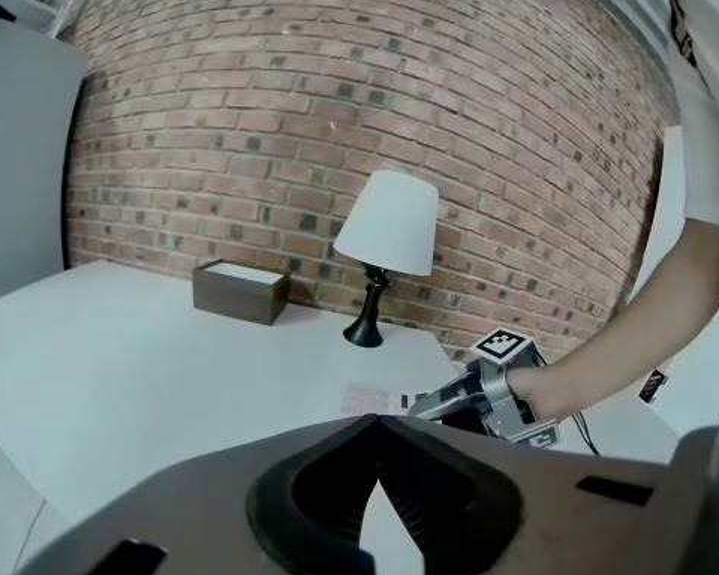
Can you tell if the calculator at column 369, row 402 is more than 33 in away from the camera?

No

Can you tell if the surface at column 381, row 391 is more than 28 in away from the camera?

No

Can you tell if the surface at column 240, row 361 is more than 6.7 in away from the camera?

Yes

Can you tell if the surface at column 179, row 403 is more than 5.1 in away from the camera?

Yes

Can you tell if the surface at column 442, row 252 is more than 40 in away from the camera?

No

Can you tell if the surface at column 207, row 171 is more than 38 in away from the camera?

No

